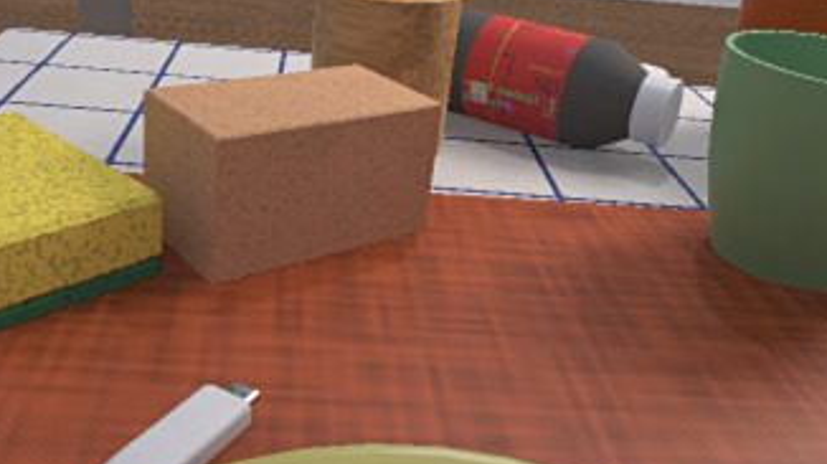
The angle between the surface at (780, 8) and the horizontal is 88 deg.
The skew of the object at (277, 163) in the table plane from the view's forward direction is 47 deg.
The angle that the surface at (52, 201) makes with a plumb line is 90 deg.
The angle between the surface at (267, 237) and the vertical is 0 deg.
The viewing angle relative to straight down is 64 deg.
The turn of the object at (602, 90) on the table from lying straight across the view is 30 deg.
